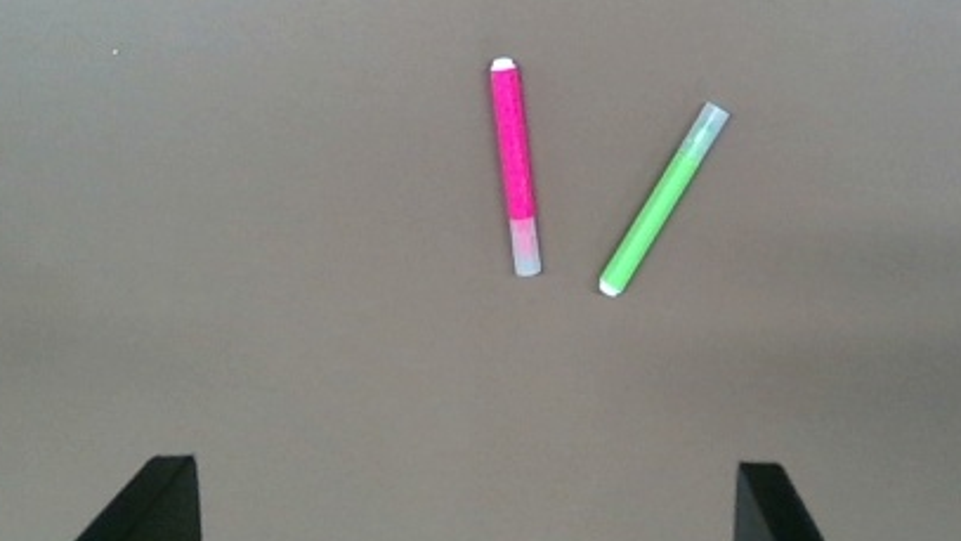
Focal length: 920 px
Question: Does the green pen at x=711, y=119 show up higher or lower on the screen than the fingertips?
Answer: higher

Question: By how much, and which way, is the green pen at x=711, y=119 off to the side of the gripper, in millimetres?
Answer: 119 to the right

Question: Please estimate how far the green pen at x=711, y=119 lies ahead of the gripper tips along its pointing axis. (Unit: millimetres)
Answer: 388

